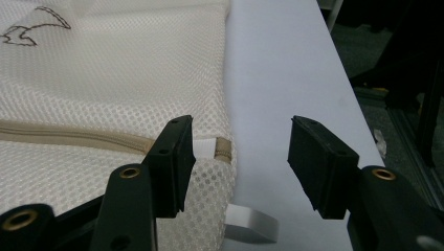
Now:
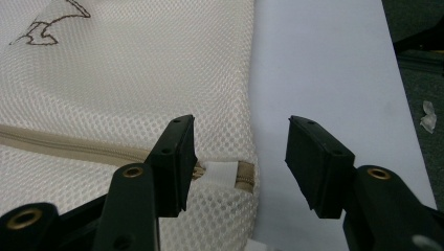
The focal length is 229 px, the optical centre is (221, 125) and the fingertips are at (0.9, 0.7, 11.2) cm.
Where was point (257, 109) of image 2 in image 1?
[230, 102]
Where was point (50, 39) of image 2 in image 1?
[29, 41]
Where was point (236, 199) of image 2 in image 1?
[215, 167]
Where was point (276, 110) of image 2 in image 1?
[248, 103]
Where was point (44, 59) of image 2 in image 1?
[21, 56]
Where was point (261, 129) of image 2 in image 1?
[235, 117]
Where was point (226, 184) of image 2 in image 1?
[206, 156]
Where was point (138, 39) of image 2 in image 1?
[118, 47]
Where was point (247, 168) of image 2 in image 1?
[225, 144]
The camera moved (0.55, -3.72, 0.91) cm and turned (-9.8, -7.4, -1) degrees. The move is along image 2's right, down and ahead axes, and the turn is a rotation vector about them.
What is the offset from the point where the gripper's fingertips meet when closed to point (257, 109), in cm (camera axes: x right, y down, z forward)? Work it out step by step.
In image 1: (230, 102)
Lens distortion: small
Without the rotation = (230, 102) rotated by (9.8, 7.4, 1) degrees = (262, 61)
Disparity in y = 61 - 109 = -48 px
Pixels from centre = 61 - 125 = -64 px
Depth = (focal length · move down - pixels from centre · move ahead) / disparity = (229 · (-3.72) - (-64) · 0.91) / (-48) = (-851.88 - (-58.24)) / (-48) = -793.64 / (-48) = 16.5 cm
Right of the camera = (x - centre x) · depth / focal length = (257 - 221) · 16.5 / 229 = 2.6 cm
Down from the camera = (y - centre y) · depth / focal length = (109 - 125) · 16.5 / 229 = -1.2 cm
Offset = (right, down, depth) - fingertips = (2.6, -1.2, 16.5) - (0.9, 0.7, 11.2) = (1.7, -1.9, 5.3) cm
Would the fingertips close on that exact spot? no
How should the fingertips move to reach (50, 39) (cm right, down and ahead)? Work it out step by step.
In image 1: (29, 41)
Lens distortion: small
Without the rotation = (29, 41) rotated by (9.8, 7.4, 1) degrees = (64, 1)
Disparity in y = 1 - 39 = -38 px
Pixels from centre = 1 - 125 = -124 px
Depth = (focal length · move down - pixels from centre · move ahead) / disparity = (229 · (-3.72) - (-124) · 0.91) / (-38) = (-851.88 - (-112.84)) / (-38) = -739.04 / (-38) = 19.4 cm
Right of the camera ≈ -14.7 cm
Down from the camera ≈ -7.4 cm
Offset = (right, down, depth) - fingertips = (-14.7, -7.4, 19.4) - (0.9, 0.7, 11.2) = (-15.6, -8.1, 8.2) cm
Would the fingertips close on that exact spot? no
